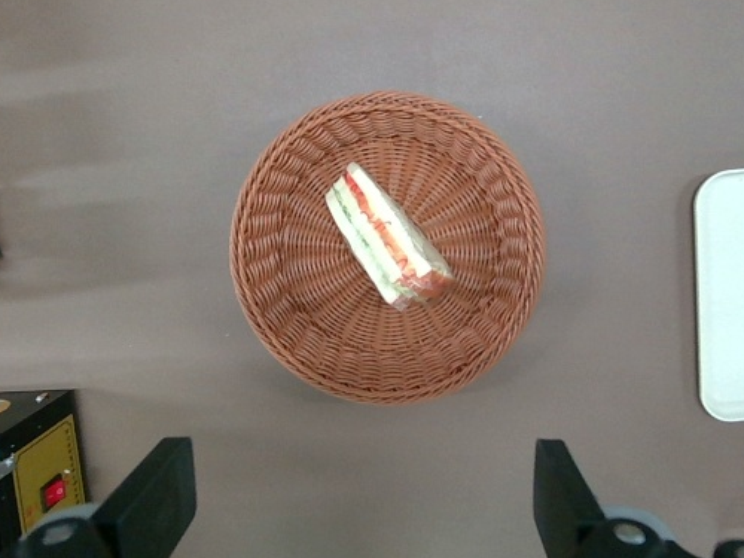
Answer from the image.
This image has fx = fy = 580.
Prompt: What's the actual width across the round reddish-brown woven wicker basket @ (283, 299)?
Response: Somewhere near 29.1 centimetres.

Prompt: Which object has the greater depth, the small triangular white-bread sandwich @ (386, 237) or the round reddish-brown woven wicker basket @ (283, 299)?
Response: Probably the round reddish-brown woven wicker basket.

